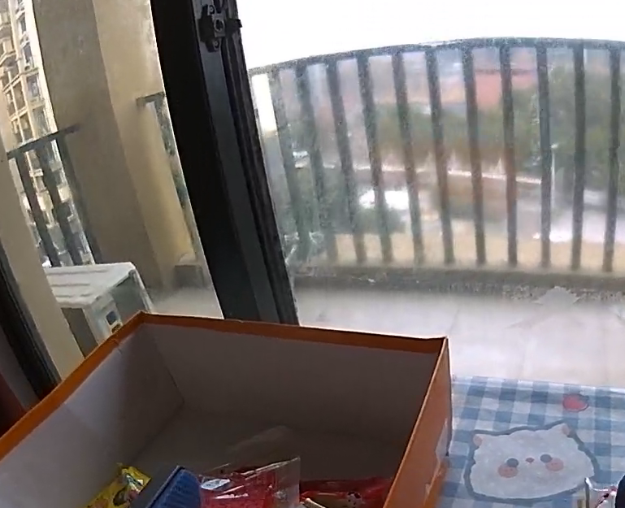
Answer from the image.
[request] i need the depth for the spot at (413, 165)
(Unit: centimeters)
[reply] 59.6 centimeters or so.
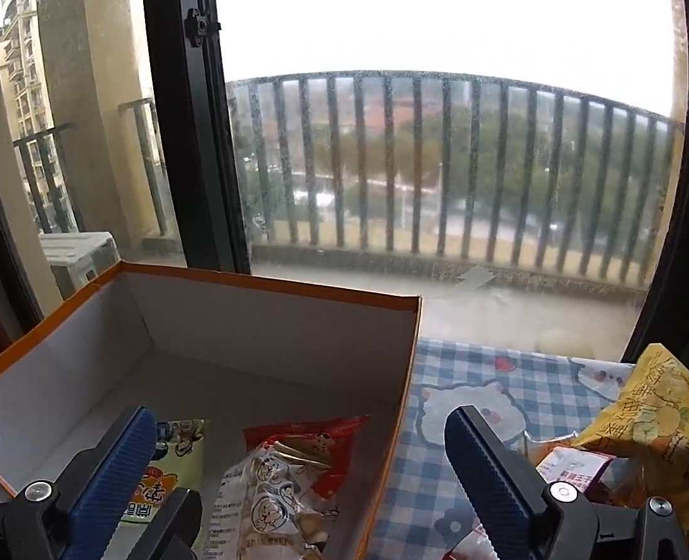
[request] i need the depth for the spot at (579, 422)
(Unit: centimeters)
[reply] 29.5 centimeters or so.
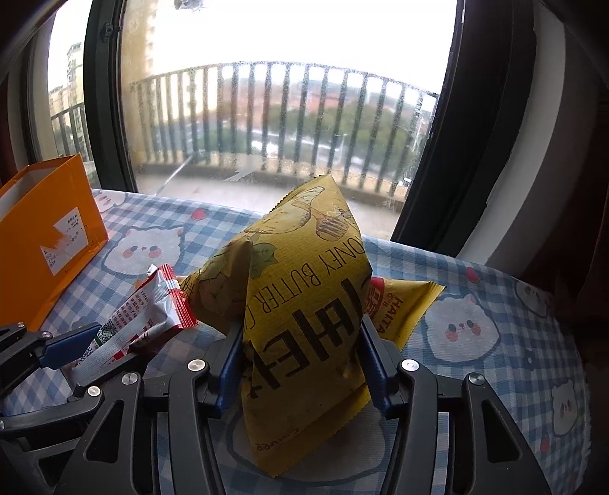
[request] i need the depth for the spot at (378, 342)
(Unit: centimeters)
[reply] 8.9 centimeters or so.
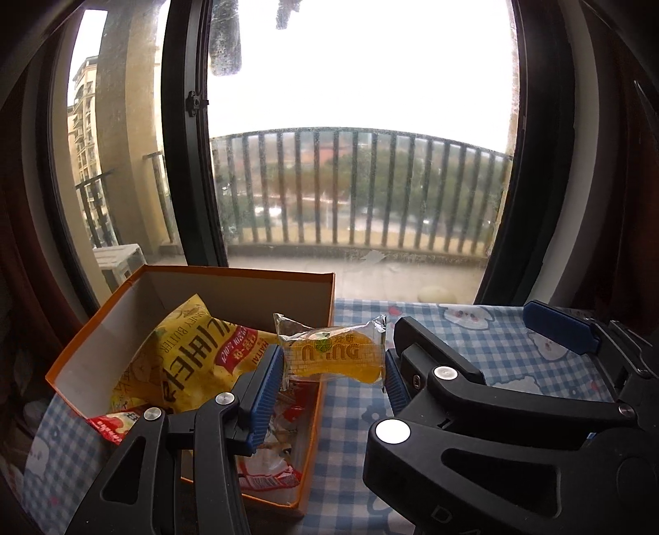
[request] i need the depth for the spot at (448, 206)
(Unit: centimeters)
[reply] 51.6 centimeters or so.
